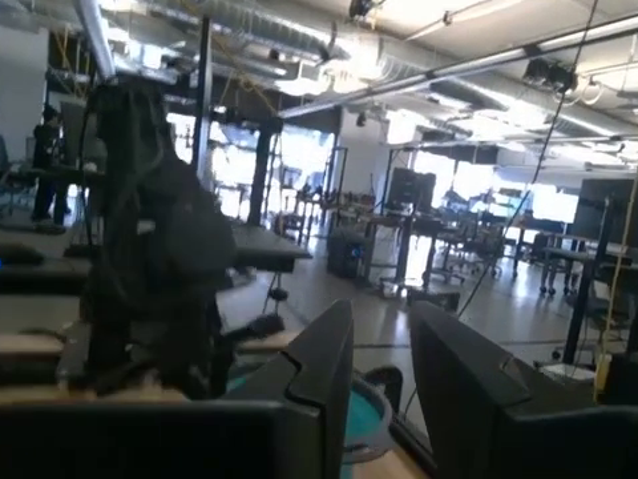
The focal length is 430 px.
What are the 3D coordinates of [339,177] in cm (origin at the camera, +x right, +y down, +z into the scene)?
(26.6, -76.5, 534.5)

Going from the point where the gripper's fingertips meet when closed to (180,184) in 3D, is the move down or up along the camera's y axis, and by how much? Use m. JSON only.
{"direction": "up", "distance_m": 0.076}

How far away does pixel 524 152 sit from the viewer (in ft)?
16.409

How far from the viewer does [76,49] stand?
5.039 metres

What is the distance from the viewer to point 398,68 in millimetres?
4721

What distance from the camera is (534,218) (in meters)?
4.750

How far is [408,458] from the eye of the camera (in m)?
0.557

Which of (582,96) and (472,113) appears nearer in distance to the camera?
(582,96)

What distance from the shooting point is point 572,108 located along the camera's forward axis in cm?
483.0

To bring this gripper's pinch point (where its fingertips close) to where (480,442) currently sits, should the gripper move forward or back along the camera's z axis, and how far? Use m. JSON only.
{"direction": "back", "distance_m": 0.043}

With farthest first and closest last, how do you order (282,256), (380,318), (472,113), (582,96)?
(472,113)
(582,96)
(380,318)
(282,256)

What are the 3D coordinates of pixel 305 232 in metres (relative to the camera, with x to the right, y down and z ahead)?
(-0.160, -0.090, 5.337)

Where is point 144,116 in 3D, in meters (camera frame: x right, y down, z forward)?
(-0.205, -0.145, 0.524)

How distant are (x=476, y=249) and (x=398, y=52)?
235.3 centimetres

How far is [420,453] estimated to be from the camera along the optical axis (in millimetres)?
548

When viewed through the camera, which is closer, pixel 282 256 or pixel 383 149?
pixel 282 256

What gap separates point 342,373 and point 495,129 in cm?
575.2

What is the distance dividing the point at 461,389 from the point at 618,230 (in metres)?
3.021

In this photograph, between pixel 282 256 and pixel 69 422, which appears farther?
pixel 282 256

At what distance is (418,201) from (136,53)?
3.528m

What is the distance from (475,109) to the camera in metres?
5.127

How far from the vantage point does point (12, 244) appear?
0.987 metres

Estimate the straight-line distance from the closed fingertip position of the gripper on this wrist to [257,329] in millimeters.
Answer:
344

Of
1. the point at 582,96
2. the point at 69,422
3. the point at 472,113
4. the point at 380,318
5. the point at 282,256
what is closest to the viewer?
the point at 69,422

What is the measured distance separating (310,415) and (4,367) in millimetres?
702

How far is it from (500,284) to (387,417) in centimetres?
516.1

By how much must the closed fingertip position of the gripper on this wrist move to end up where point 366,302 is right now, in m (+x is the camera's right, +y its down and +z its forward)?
(0.499, 0.661, 4.521)
